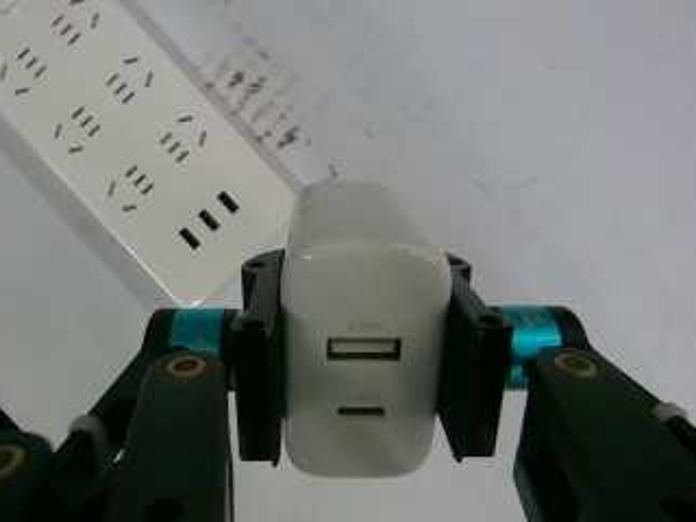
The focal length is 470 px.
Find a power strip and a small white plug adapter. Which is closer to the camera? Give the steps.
Power strip: pixel (66, 66), depth ≈ 24.4 cm
Small white plug adapter: pixel (364, 299), depth ≈ 8.5 cm
Comparison: 8.5 < 24.4
Closer to the camera: small white plug adapter
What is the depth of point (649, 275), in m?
0.277
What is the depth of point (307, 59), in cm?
27.4
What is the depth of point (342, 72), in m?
0.275
